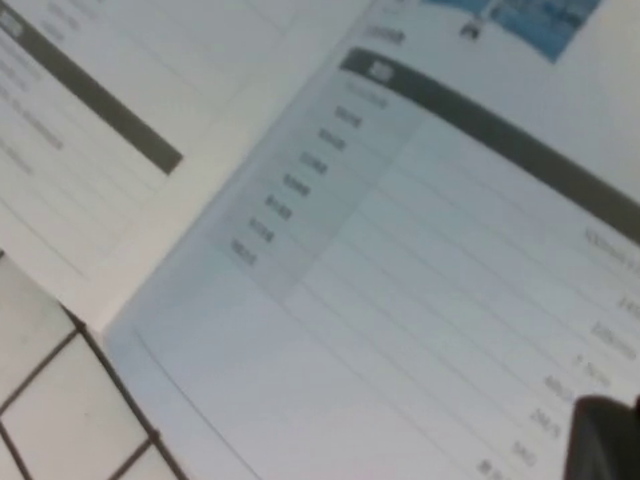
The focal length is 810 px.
Give me the depth of the grey bar seen at (511, 149). (in cm) No need to be exact. Return JSON.
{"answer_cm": 22}
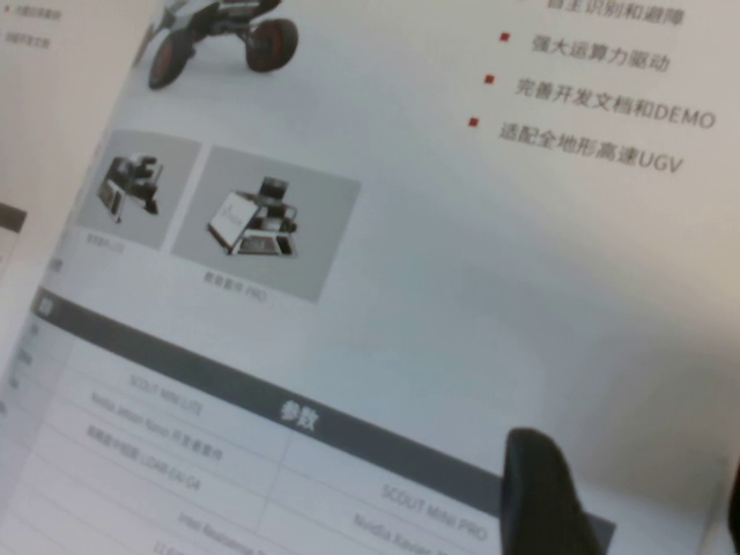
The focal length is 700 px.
Give me the depth of the spot at pixel (323, 274). (in cm) No need to be exact. Return JSON.
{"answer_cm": 16}
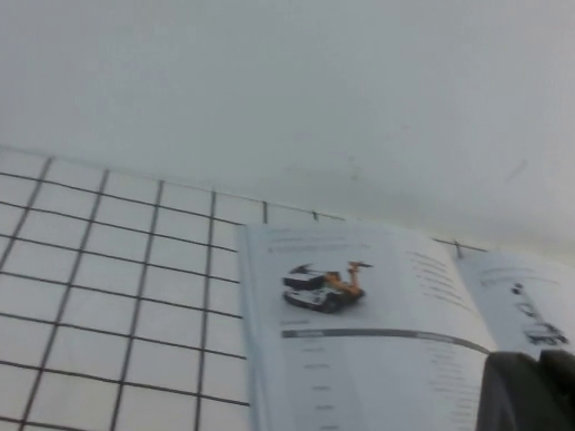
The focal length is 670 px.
Give me the depth of the page seen at (365, 368). (in cm) No need to be exact. Return JSON.
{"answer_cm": 46}
